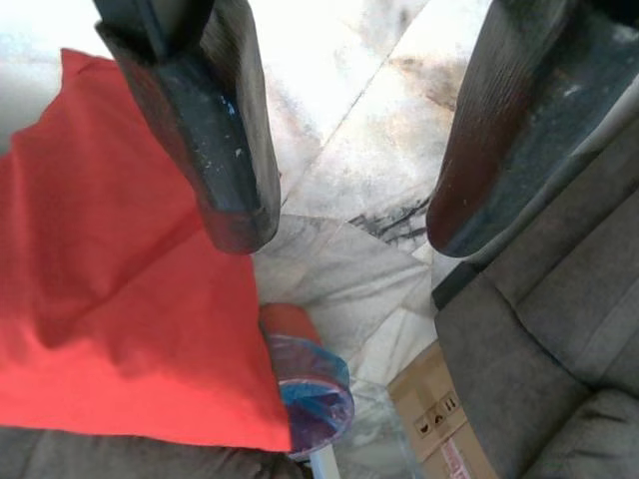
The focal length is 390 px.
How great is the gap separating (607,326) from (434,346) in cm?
52.5

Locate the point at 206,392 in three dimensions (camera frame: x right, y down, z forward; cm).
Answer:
(-10.0, 12.9, 34.2)

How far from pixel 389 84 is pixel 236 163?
2.385 ft

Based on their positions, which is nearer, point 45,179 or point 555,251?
point 45,179

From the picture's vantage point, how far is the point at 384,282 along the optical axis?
977mm

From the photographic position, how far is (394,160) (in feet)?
2.643

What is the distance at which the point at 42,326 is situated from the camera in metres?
0.283

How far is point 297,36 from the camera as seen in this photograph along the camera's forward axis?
2.124 feet

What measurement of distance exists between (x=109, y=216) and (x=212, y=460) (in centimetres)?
25.6

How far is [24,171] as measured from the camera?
14.81 inches

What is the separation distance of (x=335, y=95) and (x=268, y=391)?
0.532 m

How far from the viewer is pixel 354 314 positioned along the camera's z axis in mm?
1019

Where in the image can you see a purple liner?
(309, 383)

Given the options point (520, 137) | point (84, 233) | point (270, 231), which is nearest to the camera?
point (520, 137)

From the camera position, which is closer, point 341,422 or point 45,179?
point 45,179

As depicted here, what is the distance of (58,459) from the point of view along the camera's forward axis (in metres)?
0.367

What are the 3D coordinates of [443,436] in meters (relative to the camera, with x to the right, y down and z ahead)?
(0.312, 0.492, 1.002)

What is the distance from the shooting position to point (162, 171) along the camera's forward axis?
49.6cm
